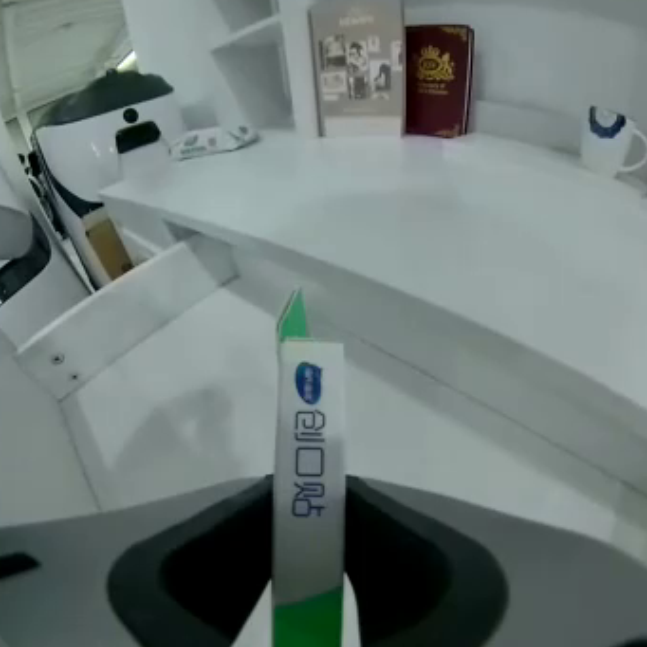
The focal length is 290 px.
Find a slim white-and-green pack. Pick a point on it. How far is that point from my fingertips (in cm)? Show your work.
Where the fingertips would meet: at (294, 468), depth ≈ 10.7 cm
Slim white-and-green pack: at (308, 475), depth ≈ 9.5 cm
Ahead = object depth - fingertip depth = 9.5 - 10.7 = -1.2 cm
Right of the fingertips ≈ 0.6 cm
Down from the fingertips ≈ -0.3 cm
Total distance = √(ahead² + right² + down²) = √((-1.2)² + 0.6² + (-0.3)²) = 1.4 cm
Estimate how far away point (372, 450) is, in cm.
21.4
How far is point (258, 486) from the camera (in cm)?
9.3
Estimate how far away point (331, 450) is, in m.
0.097
